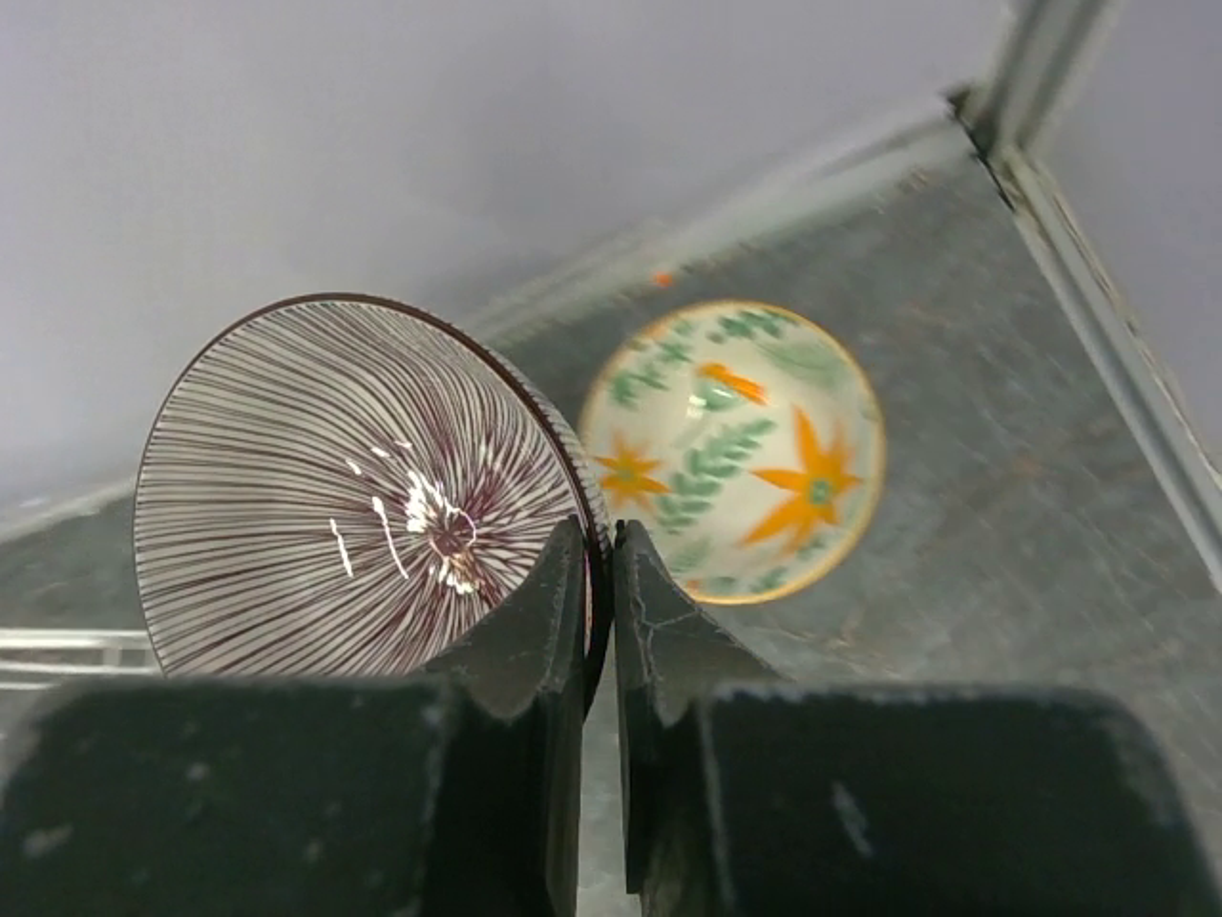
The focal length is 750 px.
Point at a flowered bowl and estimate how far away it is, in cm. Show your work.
Pixel: (732, 425)
Edge pixels: (636, 336), (846, 553)
Size in pixels = sqrt((846 - 636)^2 + (553 - 336)^2) = 302 px
True size ≈ 12.4 cm
Distance = focal length * true size / size in pixels = 750 * 12.4 / 302 = 30.8 cm
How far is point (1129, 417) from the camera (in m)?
0.37
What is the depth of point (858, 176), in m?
0.43
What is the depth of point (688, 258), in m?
0.44
